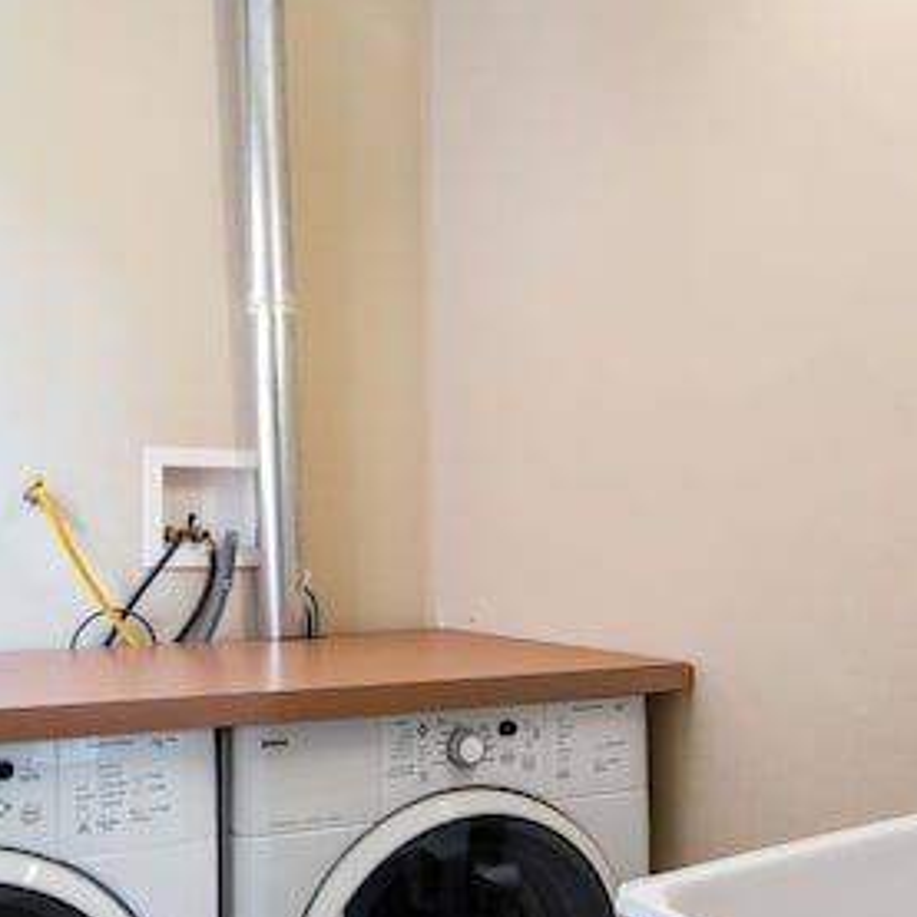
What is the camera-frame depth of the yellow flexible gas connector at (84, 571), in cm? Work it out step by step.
Edges: (28, 478), (134, 647)
Actual span parallel to the image plane ≈ 39.8 cm
Span in pixels = √((134 − 28)² + (647 − 478)²) = 199 px
Focal length ≈ 900 px
Depth = focal length × actual span / span in pixels = 900 × 39.8 / 199 = 180.0 cm
